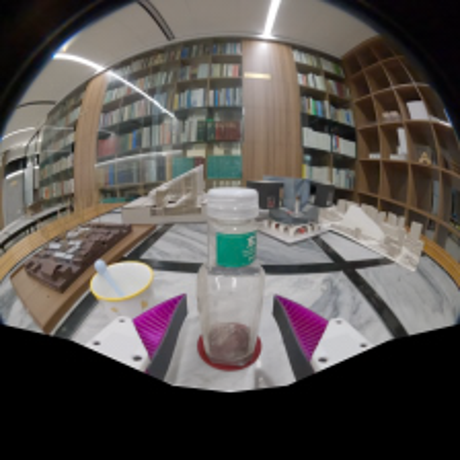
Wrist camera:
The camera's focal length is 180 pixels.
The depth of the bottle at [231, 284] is 14.2 cm.
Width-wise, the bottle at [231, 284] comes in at 5.7 cm.
